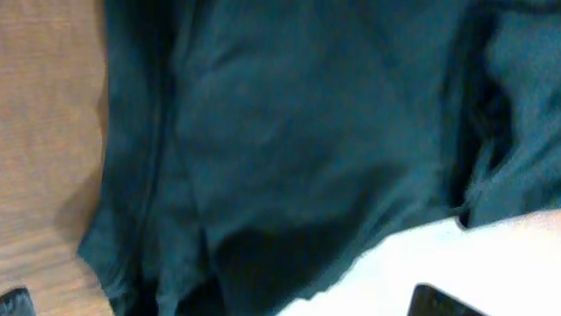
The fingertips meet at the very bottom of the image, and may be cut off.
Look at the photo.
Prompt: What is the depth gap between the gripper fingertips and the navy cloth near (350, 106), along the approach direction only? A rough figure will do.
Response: 10 centimeters

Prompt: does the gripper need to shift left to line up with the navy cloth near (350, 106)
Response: no

